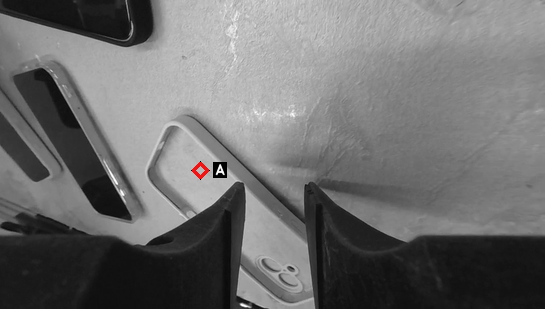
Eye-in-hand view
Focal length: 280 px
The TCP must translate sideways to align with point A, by 0.051 m to the left.
